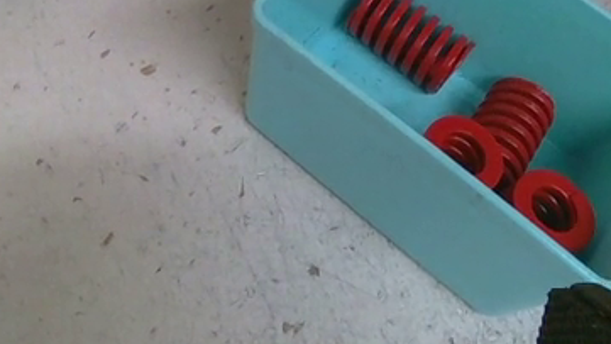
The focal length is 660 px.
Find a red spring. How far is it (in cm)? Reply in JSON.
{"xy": [412, 39], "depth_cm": 28.9}
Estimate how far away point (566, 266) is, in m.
0.19
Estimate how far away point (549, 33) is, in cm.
27.0
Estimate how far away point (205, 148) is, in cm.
27.1
